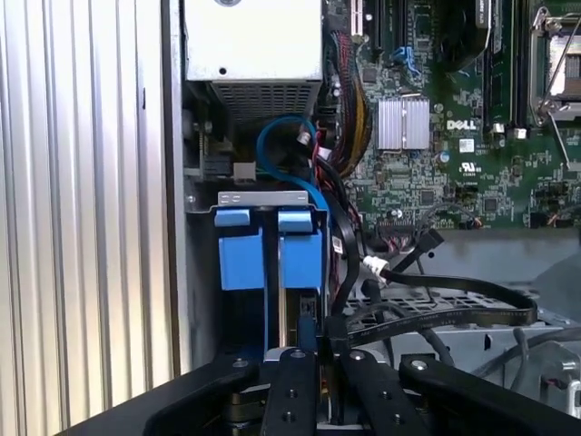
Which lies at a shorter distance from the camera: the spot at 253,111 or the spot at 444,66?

The spot at 253,111 is in front.

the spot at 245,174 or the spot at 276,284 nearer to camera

The spot at 276,284, it seems.

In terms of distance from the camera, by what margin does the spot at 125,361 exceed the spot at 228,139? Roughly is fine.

My estimate is 117 mm.

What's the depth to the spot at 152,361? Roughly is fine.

334 mm from the camera.

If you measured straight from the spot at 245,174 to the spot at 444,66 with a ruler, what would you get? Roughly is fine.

About 189 mm.

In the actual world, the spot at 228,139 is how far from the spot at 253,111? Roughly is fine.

My estimate is 23 mm.

